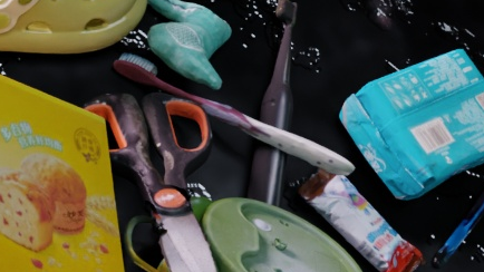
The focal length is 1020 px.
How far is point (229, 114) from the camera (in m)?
0.72
